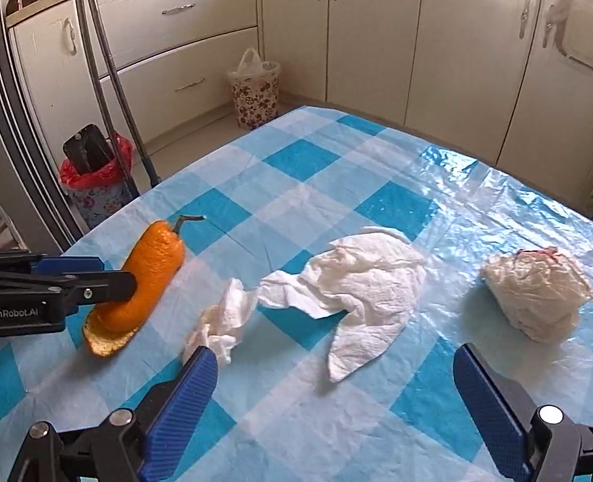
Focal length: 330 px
### Is the distance from the camera to point (x=144, y=116) greater than the distance to point (x=121, y=184)?
Options: No | Yes
Yes

### What's the depth of point (x=226, y=71) in this frame?
Options: 126.7 centimetres | 577.2 centimetres | 270.4 centimetres | 1232.3 centimetres
126.7 centimetres

### If you measured from the camera, how much farther would point (x=308, y=132) be than point (x=271, y=342)?
Options: 4.0 centimetres | 8.3 centimetres | 17.0 centimetres
17.0 centimetres

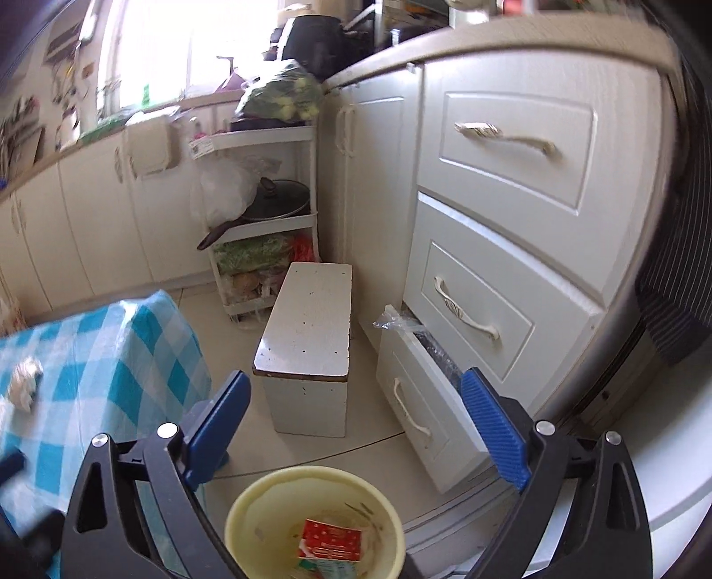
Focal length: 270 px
### Is the distance from the camera to point (x=510, y=177) greater than the distance to point (x=397, y=360)?
Options: No | Yes
No

### What's the depth of point (x=373, y=393) in this frame?
Options: 41.3 centimetres | 14.2 centimetres | 24.2 centimetres | 70.6 centimetres
70.6 centimetres

### If you measured from the camera, how much farther would point (x=411, y=372) be than point (x=523, y=418)?
Options: 38.8 centimetres | 59.6 centimetres
38.8 centimetres

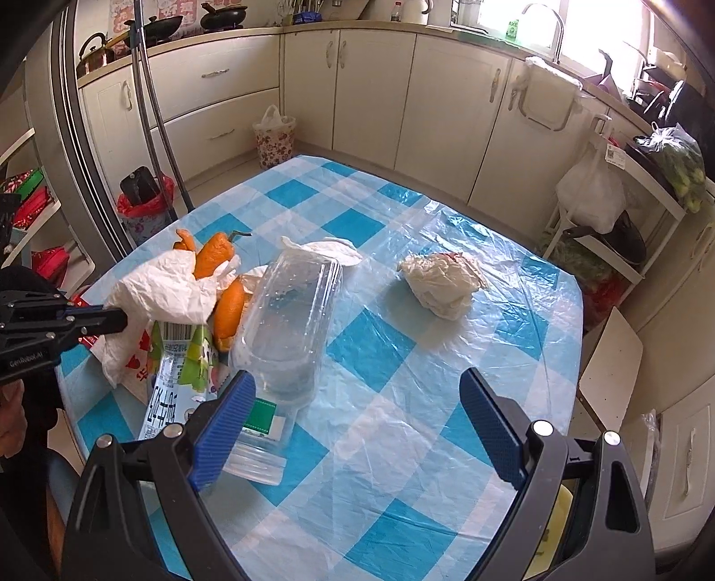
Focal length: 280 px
### Is the distance from the camera to point (x=426, y=167) greater than the distance to point (x=254, y=267)?
Options: Yes | No
Yes

### What's the depth of point (x=446, y=278) in this frame?
Options: 38.0 centimetres | 22.6 centimetres
22.6 centimetres

### If you measured from the camera, how much farther would point (x=362, y=105) be than point (x=217, y=317)?
Options: 17.5 centimetres | 174.6 centimetres | 81.2 centimetres | 37.7 centimetres
81.2 centimetres

